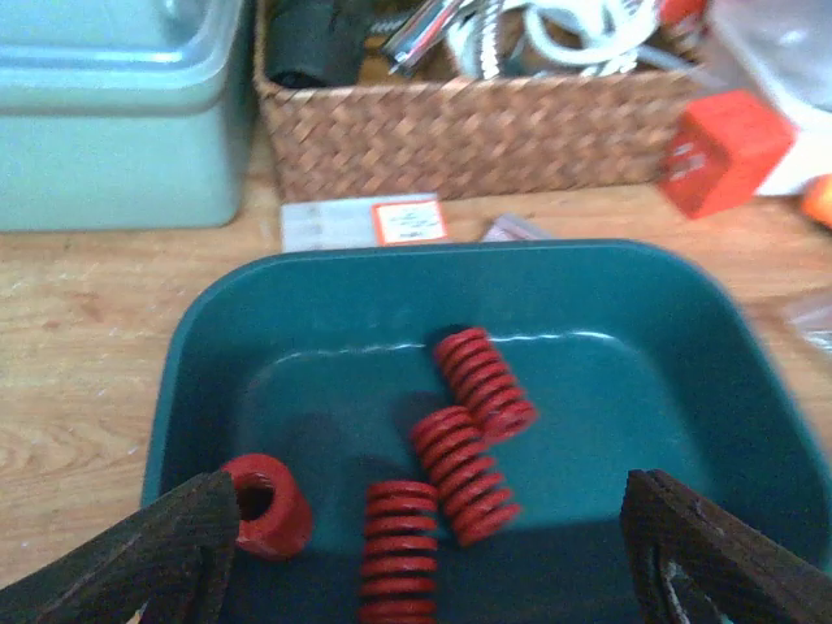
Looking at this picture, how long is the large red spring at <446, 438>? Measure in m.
0.053
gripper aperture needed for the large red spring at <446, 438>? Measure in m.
0.026
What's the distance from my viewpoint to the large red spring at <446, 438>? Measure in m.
0.217
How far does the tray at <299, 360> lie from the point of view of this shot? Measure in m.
0.260
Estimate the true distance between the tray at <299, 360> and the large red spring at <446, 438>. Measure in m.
0.090
